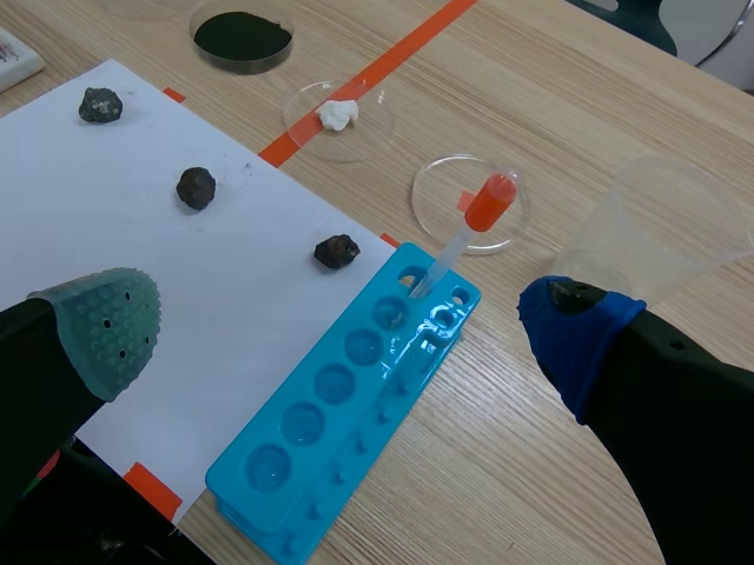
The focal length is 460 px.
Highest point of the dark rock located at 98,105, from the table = 2 centimetres
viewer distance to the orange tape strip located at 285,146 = 36 centimetres
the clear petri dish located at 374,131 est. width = 9 centimetres
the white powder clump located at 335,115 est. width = 3 centimetres
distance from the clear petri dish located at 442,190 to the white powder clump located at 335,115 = 10 centimetres
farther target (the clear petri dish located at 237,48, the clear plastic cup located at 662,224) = the clear petri dish
